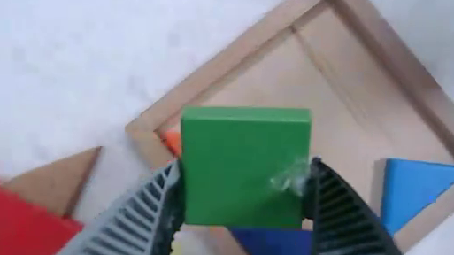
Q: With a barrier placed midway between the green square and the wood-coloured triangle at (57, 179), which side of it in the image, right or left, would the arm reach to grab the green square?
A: Right.
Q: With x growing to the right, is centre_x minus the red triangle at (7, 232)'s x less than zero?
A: No.
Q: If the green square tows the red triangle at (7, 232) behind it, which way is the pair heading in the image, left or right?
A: Right.
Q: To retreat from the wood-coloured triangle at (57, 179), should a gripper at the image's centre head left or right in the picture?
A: Right.
